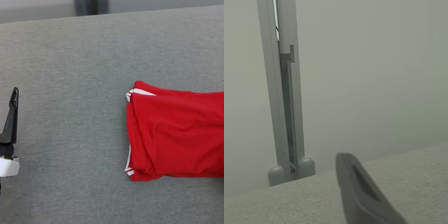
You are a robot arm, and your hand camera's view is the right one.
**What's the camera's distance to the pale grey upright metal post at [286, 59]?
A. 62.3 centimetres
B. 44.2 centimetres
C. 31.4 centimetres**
A

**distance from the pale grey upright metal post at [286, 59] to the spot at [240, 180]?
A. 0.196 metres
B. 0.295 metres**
B

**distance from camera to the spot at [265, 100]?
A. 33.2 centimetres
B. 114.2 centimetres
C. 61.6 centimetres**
C

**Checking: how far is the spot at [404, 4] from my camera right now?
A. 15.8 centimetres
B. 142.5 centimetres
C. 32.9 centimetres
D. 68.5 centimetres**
D

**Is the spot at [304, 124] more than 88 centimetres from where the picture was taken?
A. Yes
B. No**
B

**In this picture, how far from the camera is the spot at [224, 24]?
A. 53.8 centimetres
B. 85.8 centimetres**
A

